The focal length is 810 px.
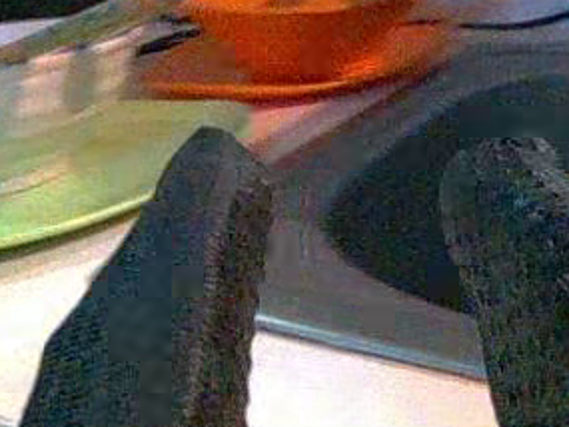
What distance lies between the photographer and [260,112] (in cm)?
48.7

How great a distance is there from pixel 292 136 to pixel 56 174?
12.7cm

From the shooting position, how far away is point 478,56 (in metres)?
0.546

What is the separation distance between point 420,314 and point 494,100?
0.294 metres

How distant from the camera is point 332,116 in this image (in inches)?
18.34

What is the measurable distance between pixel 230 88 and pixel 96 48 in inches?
6.41

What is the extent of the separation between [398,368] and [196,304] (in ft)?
0.511

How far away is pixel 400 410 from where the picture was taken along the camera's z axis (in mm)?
199

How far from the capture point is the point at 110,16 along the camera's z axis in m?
0.320

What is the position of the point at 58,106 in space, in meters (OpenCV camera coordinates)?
(-0.098, -0.046, 0.348)

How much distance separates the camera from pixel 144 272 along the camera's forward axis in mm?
73

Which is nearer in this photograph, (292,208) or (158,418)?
(158,418)

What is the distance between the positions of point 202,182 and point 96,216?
0.762 feet

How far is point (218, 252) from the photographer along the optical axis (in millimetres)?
76

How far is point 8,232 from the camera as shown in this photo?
312 mm

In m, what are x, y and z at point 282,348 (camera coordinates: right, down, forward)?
(-0.001, 0.038, 0.233)

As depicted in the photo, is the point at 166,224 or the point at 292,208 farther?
the point at 292,208

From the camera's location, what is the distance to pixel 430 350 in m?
0.220

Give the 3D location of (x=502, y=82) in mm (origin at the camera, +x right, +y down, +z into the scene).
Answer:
(139, -83, 507)

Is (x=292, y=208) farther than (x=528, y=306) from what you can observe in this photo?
Yes
